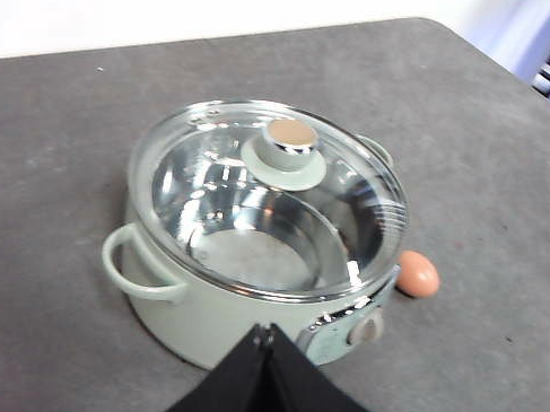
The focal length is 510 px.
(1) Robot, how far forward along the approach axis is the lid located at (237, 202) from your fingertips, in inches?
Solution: 15.9 inches more.
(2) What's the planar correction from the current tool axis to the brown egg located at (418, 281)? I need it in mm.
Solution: It's 162 millimetres to the right and 161 millimetres down in the gripper's frame.
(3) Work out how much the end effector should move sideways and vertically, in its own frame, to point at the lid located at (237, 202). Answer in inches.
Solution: Aligning the claw with the lid located at (237, 202) in the tool frame takes 1.1 inches to the left and 3.3 inches down.
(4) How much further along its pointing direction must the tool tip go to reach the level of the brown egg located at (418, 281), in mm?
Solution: 375 millimetres ahead.
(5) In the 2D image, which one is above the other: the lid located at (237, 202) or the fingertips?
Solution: In the 2D image, the lid located at (237, 202) is above the fingertips.
